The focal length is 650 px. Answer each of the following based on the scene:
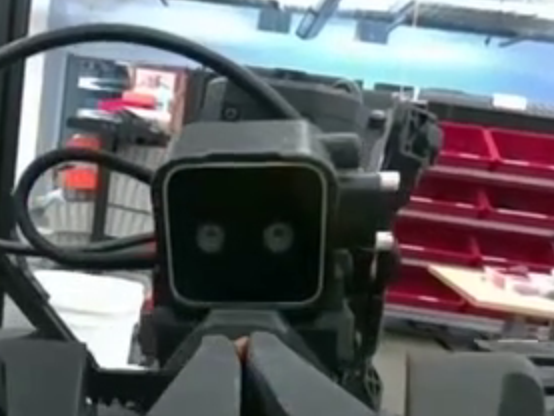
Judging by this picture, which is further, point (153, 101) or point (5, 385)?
point (153, 101)

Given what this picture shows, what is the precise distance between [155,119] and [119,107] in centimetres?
17.3

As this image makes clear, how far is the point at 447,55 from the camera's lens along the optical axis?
5.06m

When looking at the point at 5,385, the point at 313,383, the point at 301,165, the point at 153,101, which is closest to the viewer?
the point at 313,383

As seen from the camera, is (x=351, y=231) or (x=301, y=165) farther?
(x=351, y=231)

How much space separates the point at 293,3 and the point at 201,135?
504.6 centimetres

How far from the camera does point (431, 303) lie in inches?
148.59

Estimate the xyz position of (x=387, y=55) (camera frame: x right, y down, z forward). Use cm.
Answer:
(77.5, -112.5, 505.5)

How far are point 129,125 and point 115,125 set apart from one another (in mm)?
72

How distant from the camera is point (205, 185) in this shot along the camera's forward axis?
17.8 centimetres

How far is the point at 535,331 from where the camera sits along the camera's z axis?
2631 mm

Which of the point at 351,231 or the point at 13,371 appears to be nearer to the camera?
the point at 13,371

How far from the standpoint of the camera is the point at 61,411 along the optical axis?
139 millimetres

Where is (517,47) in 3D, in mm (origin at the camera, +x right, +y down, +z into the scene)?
(1694, -1156, 5091)

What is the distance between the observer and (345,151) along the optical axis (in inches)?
7.63

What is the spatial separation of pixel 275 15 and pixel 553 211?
93.74 inches

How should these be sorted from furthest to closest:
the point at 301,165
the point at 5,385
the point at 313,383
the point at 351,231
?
the point at 351,231 > the point at 301,165 > the point at 5,385 > the point at 313,383

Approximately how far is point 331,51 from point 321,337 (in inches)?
197.88

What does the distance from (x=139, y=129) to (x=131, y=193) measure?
0.26m

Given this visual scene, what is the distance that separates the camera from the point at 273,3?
196.90 inches

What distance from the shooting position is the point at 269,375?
87mm

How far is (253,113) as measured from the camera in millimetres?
234

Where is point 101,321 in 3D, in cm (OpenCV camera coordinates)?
(-63.1, 40.2, 221.7)
